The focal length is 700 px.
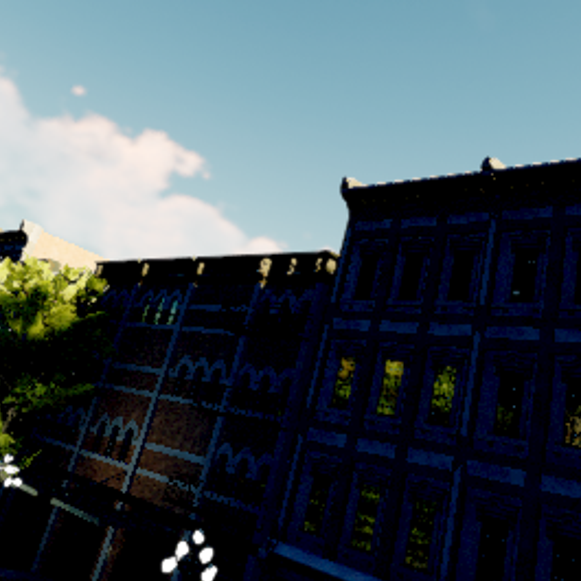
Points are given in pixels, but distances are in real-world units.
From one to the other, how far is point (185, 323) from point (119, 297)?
5561mm

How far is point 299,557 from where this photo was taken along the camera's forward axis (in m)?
18.7

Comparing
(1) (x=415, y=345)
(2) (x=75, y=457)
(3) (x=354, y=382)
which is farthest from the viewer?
(2) (x=75, y=457)

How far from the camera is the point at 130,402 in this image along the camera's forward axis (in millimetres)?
28537

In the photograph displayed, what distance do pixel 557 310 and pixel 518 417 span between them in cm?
250

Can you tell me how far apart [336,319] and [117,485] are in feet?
37.6

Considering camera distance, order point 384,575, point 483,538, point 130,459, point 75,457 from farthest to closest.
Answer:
point 75,457, point 130,459, point 384,575, point 483,538

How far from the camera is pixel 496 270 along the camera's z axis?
57.7 feet

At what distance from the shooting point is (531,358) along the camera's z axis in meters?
16.1

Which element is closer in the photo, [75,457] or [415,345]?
[415,345]

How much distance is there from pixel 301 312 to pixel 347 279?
2.99 m

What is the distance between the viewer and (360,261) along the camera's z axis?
20974 mm

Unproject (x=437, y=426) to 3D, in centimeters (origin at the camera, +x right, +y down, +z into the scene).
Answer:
(351, 299, 1742)

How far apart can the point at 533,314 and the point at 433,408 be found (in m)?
3.35

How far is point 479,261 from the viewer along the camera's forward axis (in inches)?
710

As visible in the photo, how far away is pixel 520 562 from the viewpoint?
1505cm

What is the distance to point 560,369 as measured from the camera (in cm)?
1573

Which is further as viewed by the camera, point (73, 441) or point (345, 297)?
point (73, 441)

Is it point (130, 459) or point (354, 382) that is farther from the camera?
point (130, 459)

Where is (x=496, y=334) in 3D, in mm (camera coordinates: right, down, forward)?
(4901, 886, 16928)

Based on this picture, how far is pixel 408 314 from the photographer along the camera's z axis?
18885 millimetres

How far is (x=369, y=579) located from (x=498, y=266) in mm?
7650

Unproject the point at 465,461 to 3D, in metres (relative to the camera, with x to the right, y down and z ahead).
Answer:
(3.93, 3.56, 16.51)
